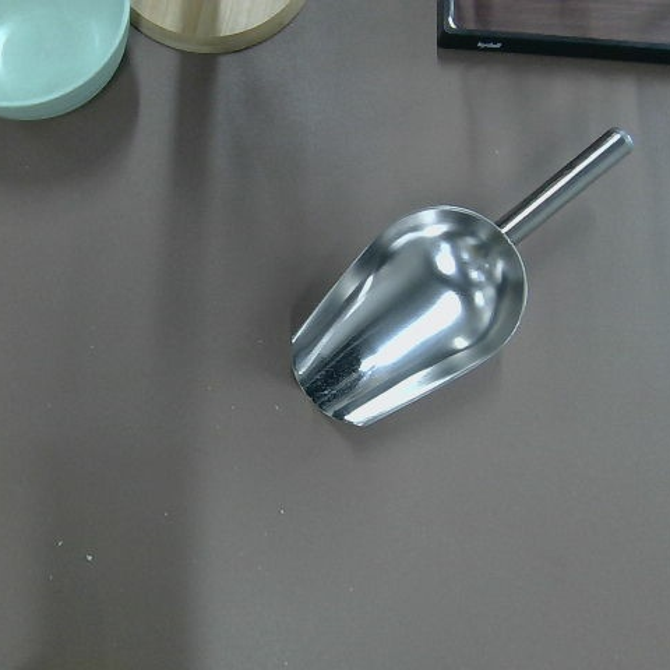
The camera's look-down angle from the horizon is 79°.
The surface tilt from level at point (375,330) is 9°.
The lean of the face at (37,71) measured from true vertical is 88°.
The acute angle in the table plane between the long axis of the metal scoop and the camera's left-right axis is 45°.
